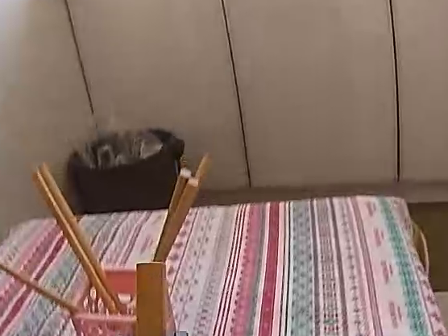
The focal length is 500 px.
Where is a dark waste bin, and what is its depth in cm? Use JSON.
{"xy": [126, 168], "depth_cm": 108.5}
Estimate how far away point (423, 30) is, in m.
0.976
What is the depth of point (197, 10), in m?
1.115
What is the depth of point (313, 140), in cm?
120.3
